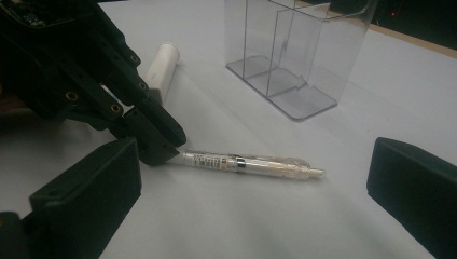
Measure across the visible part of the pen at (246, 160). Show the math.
Actual size ≈ 1.2 cm
Opposite edges: (245, 172), (247, 155)
Size in pixels = √((247 − 245)² + (172 − 155)²) = 17 px
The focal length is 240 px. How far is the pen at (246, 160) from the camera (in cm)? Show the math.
Depth = focal length × actual size ÷ size in pixels = 240 × 1.2 ÷ 17 = 16.9 cm
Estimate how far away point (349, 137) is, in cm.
19.3
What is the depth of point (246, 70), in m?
0.245
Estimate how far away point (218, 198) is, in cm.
14.8
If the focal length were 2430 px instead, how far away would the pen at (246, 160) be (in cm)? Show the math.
Depth = focal length × actual size ÷ size in pixels = 2430 × 1.2 ÷ 17 = 171.5 cm
